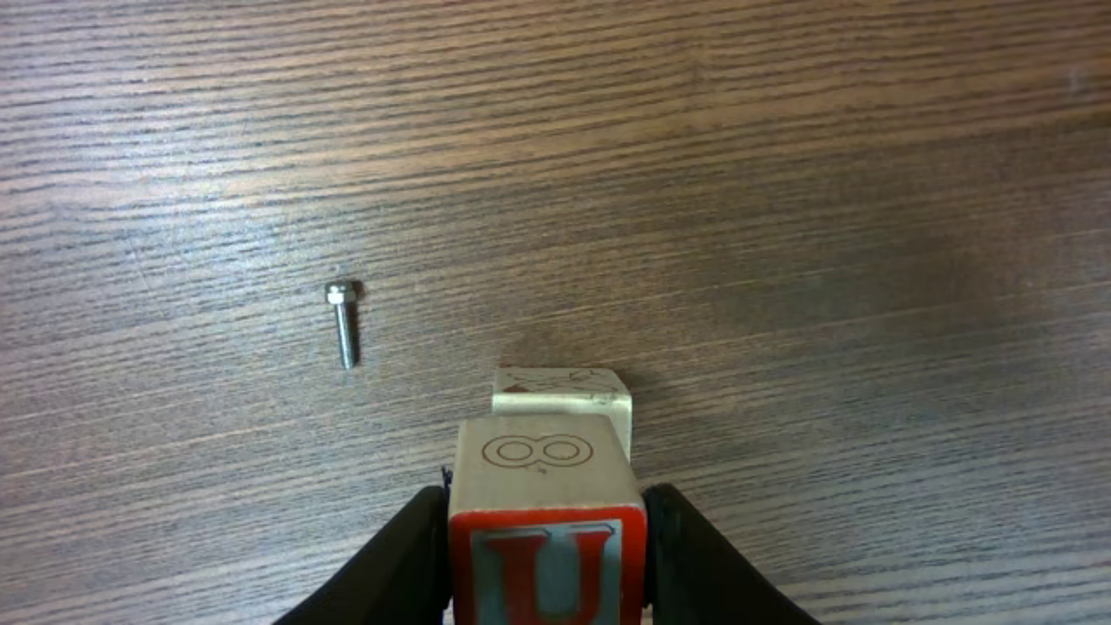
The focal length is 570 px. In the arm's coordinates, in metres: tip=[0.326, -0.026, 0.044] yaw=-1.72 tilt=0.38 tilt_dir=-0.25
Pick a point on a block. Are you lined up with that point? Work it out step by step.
Block: pixel (545, 511)
Where the gripper would land: (550, 513)
Offset right in the image ≈ -0.001 m
Offset up in the image ≈ 0.006 m
Image right, in the arm's axes = (cos(yaw), sin(yaw)) = (cos(-1.72), sin(-1.72)) = (-0.149, -0.989)
Image up, in the arm's axes = (-sin(yaw), cos(yaw)) = (0.989, -0.149)
Move = offset right × image right + offset up × image up = -0.001 × (-0.149, -0.989) + 0.006 × (0.989, -0.149) = (0.006, 0.000) m
New position = tip + move = (0.326, -0.026) + (0.006, 0.000) = (0.332, -0.026) m
Distance to move = √(0.006² + 0.000²) = 0.006 m
Lined up (within 0.02 m)? 0.006 < 0.02, so yes
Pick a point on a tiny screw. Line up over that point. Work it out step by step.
Tiny screw: pixel (341, 289)
Where the gripper would land: (550, 513)
Offset right in the image ≈ -0.052 m
Offset up in the image ≈ 0.036 m
Image right, in the arm's axes = (cos(yaw), sin(yaw)) = (cos(-1.72), sin(-1.72)) = (-0.149, -0.989)
Image up, in the arm's axes = (-sin(yaw), cos(yaw)) = (0.989, -0.149)
Move = offset right × image right + offset up × image up = -0.052 × (-0.149, -0.989) + 0.036 × (0.989, -0.149) = (0.043, 0.046) m
New position = tip + move = (0.326, -0.026) + (0.043, 0.046) = (0.369, 0.020) m
Distance to move = √(0.043² + 0.046²) = 0.063 m
Lined up already (within 0.02 m)? 0.063 ≥ 0.02, so no
